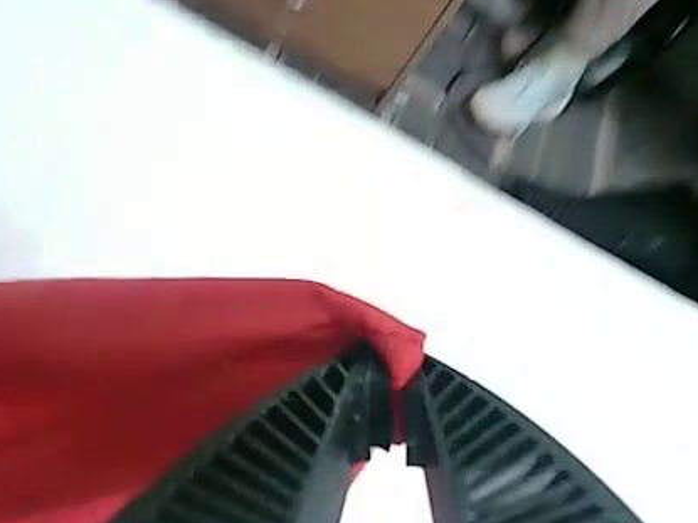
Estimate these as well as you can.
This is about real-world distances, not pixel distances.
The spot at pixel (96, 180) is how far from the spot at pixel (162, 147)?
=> 4 centimeters
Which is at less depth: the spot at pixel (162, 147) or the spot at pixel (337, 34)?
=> the spot at pixel (162, 147)
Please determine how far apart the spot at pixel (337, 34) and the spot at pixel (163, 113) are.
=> 97 centimeters
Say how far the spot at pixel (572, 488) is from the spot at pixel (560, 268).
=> 36 centimeters
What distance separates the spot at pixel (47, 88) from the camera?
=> 37 centimeters
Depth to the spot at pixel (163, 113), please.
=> 38 centimeters
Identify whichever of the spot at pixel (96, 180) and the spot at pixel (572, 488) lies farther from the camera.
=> the spot at pixel (96, 180)
